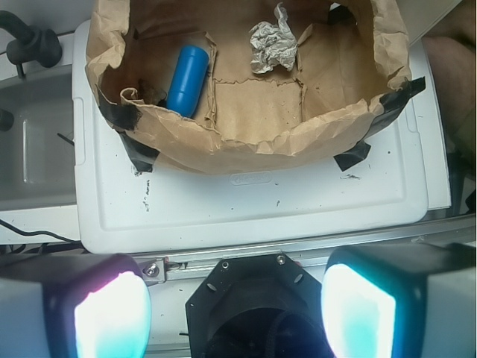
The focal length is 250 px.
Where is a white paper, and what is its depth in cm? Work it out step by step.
Location: (272, 45)
Endpoints: (249, 40), (294, 36)
Apparent size = √((294 - 249)² + (40 - 36)²) = 45 px
Real size ≈ 4.8 cm
Distance = focal length · real size / apparent size = 250 · 4.8 / 45 = 26.7 cm
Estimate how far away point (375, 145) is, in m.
0.278
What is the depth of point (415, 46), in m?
0.282
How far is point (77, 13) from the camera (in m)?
0.283
